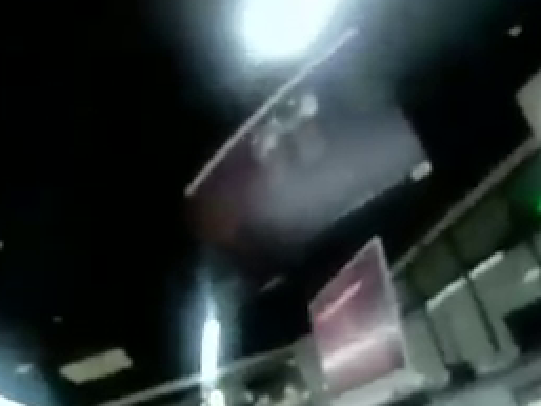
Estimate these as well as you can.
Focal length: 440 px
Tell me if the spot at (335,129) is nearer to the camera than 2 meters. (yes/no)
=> Yes.
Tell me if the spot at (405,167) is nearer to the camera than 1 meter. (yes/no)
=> Yes.
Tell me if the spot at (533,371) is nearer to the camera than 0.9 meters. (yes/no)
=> No.
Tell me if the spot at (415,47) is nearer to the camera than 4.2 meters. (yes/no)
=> Yes.
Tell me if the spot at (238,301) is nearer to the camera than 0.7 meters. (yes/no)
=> No.
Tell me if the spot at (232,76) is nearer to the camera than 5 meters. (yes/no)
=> Yes.
